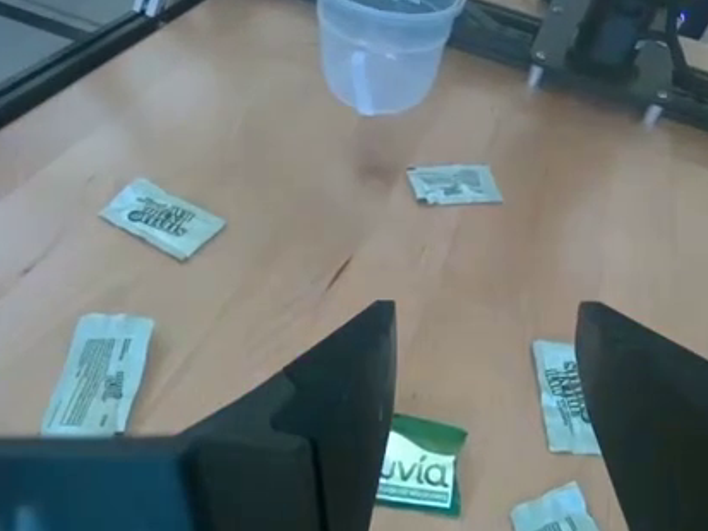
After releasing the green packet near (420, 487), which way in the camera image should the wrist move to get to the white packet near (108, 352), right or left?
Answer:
left
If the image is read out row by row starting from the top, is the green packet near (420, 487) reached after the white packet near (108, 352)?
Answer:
yes
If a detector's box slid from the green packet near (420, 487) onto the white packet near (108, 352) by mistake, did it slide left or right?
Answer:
left
